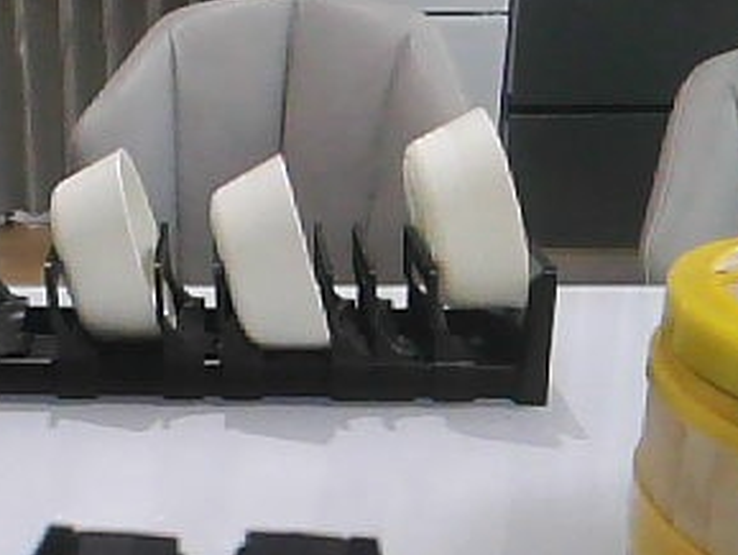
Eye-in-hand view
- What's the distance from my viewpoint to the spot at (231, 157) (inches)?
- 62.1 in
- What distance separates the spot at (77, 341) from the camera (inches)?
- 28.0 in
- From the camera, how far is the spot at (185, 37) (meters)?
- 1.565 m
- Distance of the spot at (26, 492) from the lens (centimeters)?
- 58.4 cm
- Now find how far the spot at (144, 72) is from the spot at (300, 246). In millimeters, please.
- 912 mm
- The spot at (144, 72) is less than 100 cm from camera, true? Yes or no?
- No
